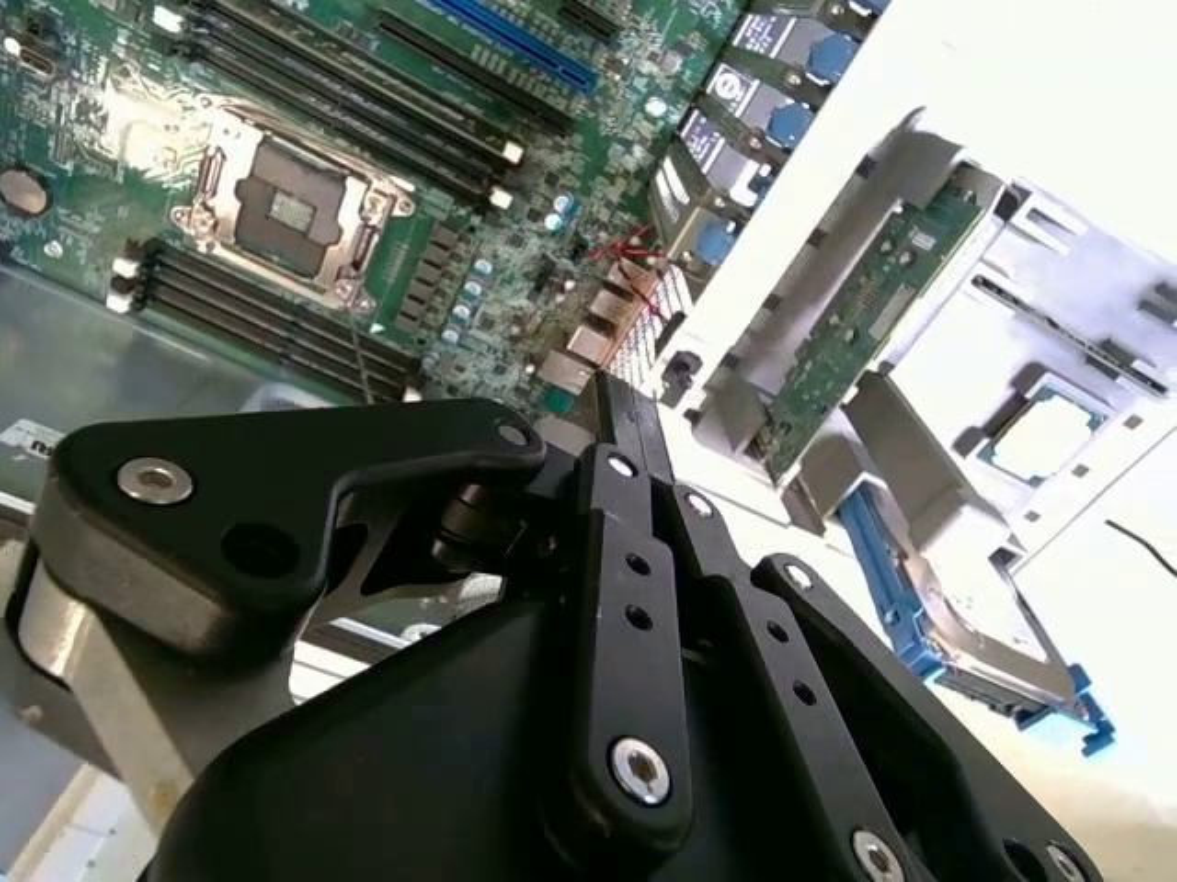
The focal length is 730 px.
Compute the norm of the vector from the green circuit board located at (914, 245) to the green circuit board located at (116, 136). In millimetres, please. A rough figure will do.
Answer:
362
